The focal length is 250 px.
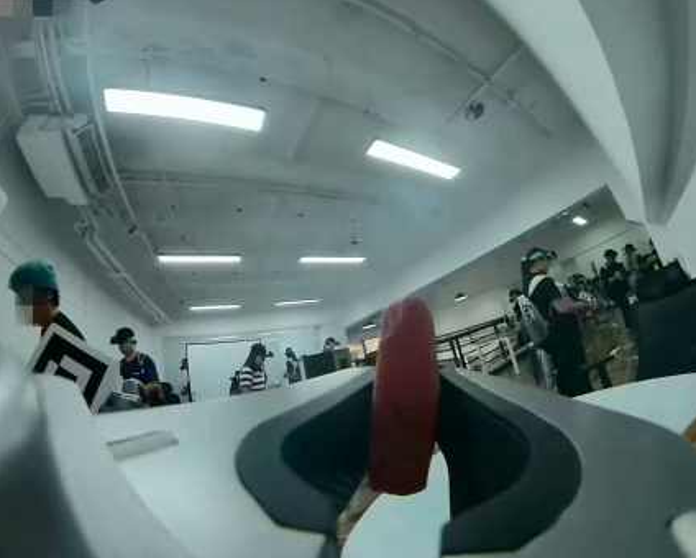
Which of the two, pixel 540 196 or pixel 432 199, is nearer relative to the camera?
pixel 540 196

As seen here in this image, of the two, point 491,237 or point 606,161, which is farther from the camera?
point 491,237

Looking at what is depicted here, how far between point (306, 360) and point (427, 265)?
3356 mm

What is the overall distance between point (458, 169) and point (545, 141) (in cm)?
154.9

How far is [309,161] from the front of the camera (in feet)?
9.783

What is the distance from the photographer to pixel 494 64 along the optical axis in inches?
57.80

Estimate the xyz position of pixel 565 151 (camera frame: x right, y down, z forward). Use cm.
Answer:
(279.1, -167.6, 217.1)

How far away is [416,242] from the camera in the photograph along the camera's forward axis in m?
5.199

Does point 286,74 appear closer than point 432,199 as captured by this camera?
Yes

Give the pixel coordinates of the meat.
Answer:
(402,397)

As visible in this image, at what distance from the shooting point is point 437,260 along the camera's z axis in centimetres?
465.1

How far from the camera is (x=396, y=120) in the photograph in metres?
2.311

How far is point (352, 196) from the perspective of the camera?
3.808 m

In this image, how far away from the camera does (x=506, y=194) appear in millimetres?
3120

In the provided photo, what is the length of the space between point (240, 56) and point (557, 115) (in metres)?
3.467

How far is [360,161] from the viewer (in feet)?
9.930

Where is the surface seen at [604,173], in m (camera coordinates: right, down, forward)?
(2.962, -1.223, 1.739)

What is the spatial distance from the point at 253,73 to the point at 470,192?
361.2cm
